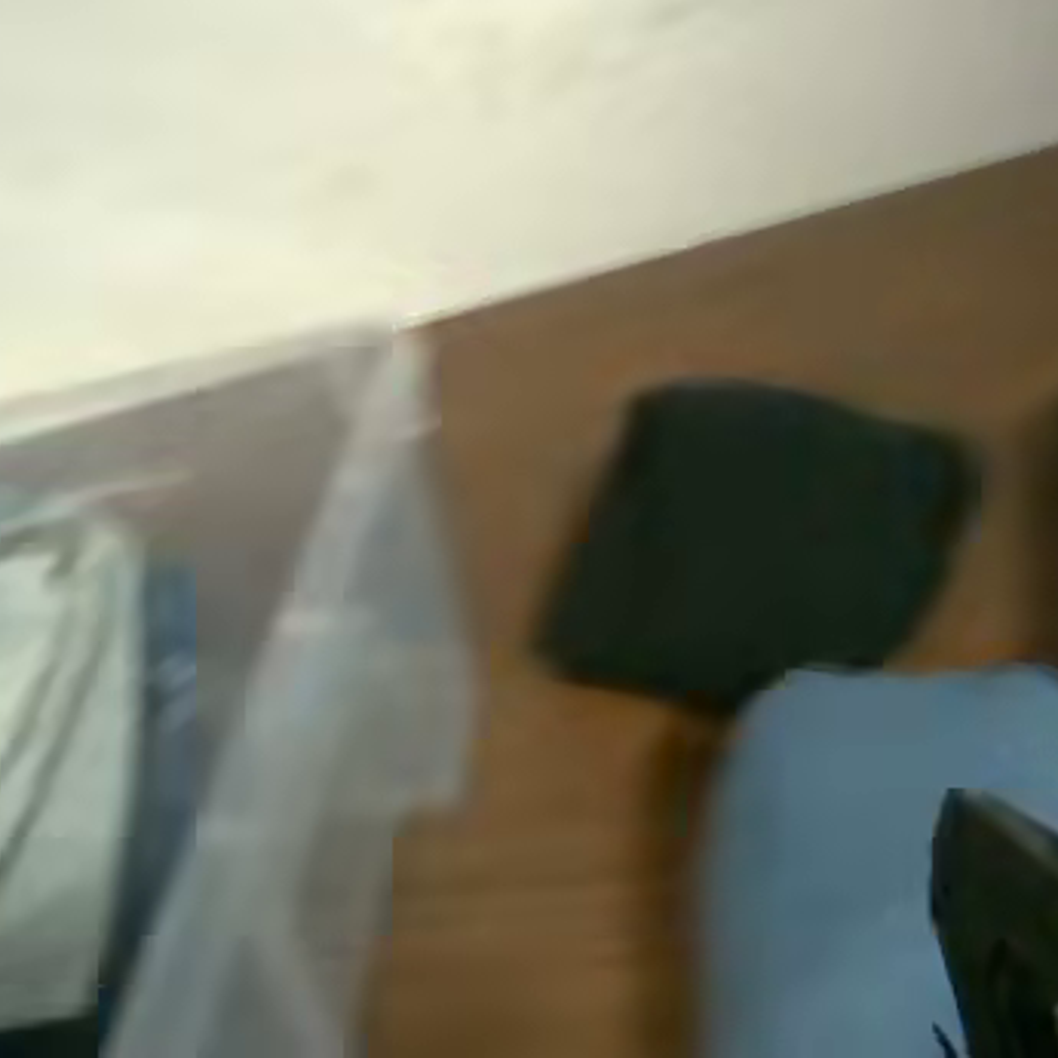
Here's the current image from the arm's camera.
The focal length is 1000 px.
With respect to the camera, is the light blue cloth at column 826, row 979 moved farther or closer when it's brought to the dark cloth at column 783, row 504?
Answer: Farther.
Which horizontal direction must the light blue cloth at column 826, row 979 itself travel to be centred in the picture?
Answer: Left.
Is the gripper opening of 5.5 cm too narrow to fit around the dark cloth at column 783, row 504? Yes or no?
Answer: Yes.
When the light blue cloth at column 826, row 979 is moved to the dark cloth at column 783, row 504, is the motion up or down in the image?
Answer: Up.
